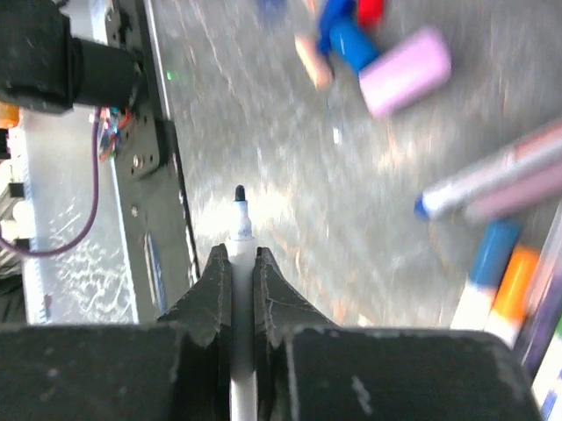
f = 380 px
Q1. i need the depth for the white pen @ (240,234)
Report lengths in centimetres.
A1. 12.1

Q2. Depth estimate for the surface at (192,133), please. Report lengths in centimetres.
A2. 32.6

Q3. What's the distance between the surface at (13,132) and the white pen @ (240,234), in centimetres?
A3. 81.9

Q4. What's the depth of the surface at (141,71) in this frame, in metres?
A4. 0.359

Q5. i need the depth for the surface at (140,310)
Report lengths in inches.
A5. 15.4

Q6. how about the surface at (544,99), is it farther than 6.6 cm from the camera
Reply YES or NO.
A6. YES

